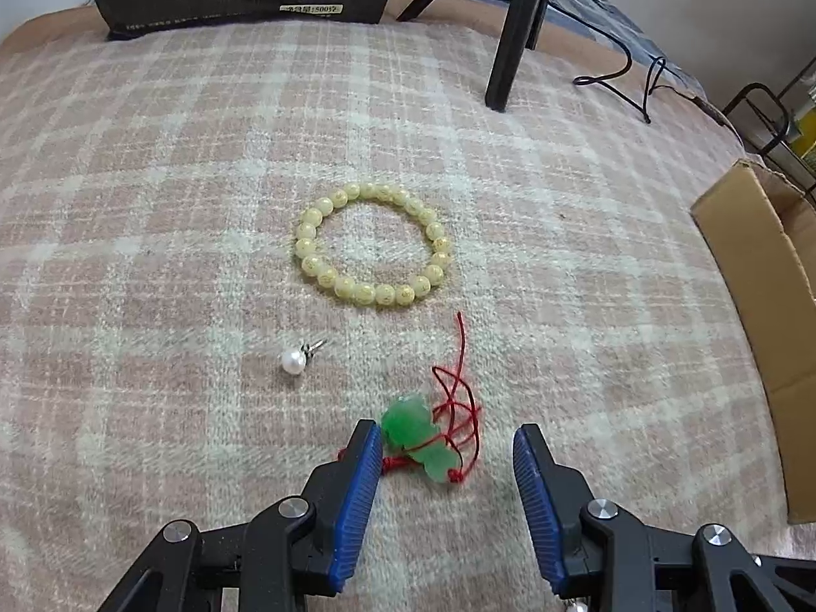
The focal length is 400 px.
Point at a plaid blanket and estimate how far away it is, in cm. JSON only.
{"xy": [119, 296], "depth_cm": 10.7}
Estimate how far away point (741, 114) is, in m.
1.446
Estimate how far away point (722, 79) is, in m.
1.329
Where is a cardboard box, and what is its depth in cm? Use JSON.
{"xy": [767, 240], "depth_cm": 18.4}
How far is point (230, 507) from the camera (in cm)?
9.8
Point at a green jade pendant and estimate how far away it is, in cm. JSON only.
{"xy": [409, 424], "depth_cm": 12.4}
